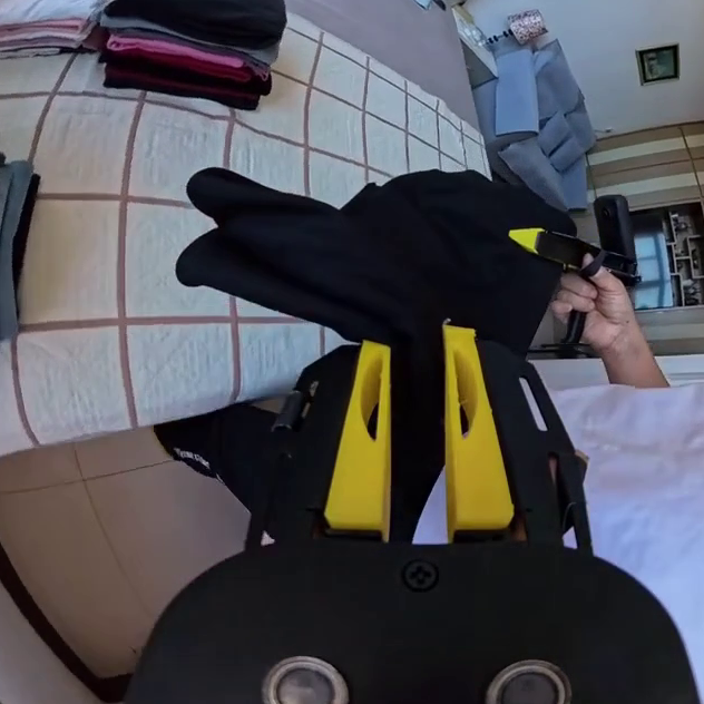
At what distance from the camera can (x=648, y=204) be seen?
68.10 inches

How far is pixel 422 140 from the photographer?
661mm

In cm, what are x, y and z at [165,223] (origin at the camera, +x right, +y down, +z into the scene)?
(-23.2, -14.9, 32.8)

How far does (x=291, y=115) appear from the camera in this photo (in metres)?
0.43

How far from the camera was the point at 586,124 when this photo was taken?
1596 mm

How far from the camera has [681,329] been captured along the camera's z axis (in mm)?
1721

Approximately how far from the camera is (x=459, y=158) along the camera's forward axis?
0.77 meters

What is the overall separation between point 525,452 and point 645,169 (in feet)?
11.29

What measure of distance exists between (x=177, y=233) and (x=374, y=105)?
1.691 ft

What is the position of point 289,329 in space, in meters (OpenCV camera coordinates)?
(-0.090, -0.032, 0.441)

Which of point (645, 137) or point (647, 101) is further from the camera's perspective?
point (645, 137)

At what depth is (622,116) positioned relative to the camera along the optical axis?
1498 millimetres

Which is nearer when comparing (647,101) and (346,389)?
(346,389)

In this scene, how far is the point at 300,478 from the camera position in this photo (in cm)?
7.3

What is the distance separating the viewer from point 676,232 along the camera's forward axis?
1757 millimetres

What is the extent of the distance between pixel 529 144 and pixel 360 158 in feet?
5.63

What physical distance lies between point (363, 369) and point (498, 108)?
6.169ft

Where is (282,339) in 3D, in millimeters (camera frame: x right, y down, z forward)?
(-98, -17, 436)

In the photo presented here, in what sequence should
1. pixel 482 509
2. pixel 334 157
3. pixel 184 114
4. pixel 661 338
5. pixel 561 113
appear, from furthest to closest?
pixel 661 338 → pixel 561 113 → pixel 334 157 → pixel 184 114 → pixel 482 509

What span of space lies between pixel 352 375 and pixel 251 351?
33.6 centimetres

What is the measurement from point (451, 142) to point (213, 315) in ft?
2.68

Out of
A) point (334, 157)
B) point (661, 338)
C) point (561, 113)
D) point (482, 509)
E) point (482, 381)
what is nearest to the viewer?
point (482, 509)

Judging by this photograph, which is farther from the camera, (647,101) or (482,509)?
(647,101)
